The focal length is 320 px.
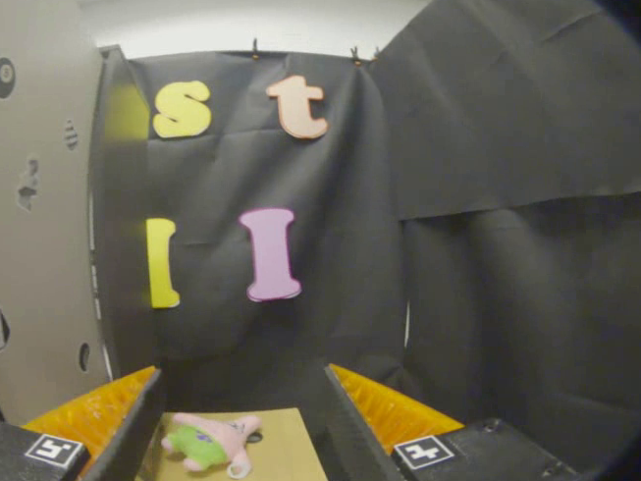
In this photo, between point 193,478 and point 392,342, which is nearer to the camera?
point 193,478

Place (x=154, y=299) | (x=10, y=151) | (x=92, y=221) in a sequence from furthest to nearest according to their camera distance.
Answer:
(x=154, y=299) > (x=92, y=221) > (x=10, y=151)

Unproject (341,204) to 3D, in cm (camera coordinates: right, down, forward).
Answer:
(6.8, -12.9, 99.8)

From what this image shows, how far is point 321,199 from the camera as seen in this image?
0.961 meters

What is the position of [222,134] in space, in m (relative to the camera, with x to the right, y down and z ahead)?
(-0.288, -0.380, 0.897)

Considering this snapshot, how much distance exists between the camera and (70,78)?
252mm

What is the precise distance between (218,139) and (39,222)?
744mm

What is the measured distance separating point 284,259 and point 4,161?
0.801 meters

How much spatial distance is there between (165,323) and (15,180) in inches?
30.72

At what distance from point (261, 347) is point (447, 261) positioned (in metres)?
0.629

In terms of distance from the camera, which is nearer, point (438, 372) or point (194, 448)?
point (194, 448)

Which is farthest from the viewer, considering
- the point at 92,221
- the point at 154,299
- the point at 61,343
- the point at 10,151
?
the point at 154,299

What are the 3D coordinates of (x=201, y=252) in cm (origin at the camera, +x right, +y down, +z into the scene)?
(-34.4, 4.1, 87.7)

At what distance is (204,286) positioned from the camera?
0.878 m

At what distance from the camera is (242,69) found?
91.9cm

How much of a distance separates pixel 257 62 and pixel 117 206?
842mm

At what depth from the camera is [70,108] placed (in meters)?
0.270

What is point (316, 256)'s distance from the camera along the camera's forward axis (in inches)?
38.54

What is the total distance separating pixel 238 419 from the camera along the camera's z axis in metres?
0.611

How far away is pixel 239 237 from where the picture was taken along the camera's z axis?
0.908 meters

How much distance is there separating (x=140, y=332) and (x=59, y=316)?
0.294 meters

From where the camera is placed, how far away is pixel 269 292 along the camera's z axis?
92.0 centimetres

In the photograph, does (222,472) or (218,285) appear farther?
(218,285)
